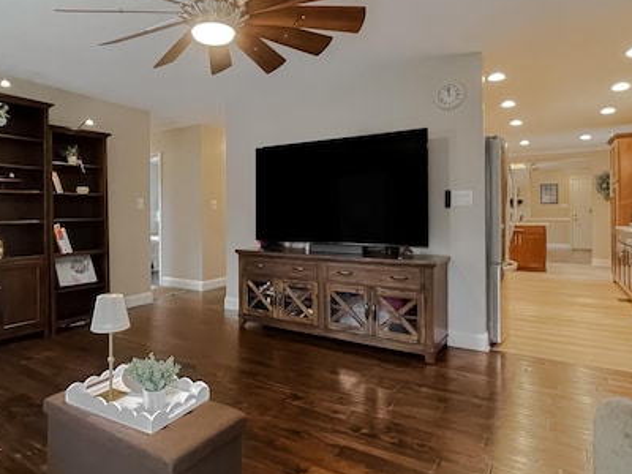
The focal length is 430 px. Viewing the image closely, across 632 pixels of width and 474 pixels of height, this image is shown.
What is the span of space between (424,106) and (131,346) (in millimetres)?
3362

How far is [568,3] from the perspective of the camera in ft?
9.80

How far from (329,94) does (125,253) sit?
302 centimetres

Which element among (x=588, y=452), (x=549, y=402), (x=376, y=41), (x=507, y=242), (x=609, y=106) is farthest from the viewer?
(x=609, y=106)

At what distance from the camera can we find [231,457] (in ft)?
5.02

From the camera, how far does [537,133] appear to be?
304 inches

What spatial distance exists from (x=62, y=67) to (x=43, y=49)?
16.0 inches

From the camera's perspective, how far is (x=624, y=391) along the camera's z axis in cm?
300

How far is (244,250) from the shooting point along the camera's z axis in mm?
4294

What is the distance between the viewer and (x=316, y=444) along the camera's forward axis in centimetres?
215

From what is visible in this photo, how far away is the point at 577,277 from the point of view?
7813mm

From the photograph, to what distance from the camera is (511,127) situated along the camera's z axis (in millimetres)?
7115

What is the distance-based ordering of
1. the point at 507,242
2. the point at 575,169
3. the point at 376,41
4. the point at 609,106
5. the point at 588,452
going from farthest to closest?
the point at 575,169
the point at 609,106
the point at 507,242
the point at 376,41
the point at 588,452

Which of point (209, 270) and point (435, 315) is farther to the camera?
point (209, 270)

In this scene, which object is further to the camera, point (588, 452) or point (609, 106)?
point (609, 106)

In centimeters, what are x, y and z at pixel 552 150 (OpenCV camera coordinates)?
(498, -187, 979)

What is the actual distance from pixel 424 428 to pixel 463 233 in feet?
6.35

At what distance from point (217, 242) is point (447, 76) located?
4073 millimetres

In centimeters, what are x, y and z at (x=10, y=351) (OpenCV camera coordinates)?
(-260, 97, 333)

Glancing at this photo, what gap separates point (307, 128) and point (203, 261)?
2843mm

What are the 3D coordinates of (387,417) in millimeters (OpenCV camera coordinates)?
(386, 1022, 2490)

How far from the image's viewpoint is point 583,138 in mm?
8383

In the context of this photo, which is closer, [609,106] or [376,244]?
[376,244]
